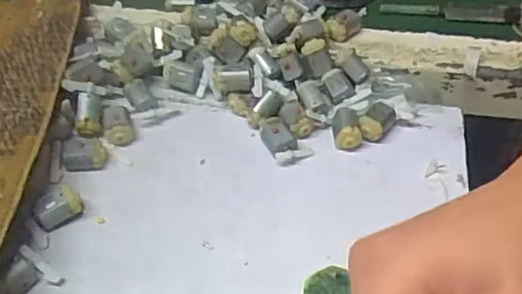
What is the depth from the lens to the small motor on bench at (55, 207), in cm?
37.1
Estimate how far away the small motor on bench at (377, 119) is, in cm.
42.6
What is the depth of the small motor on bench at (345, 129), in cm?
42.2
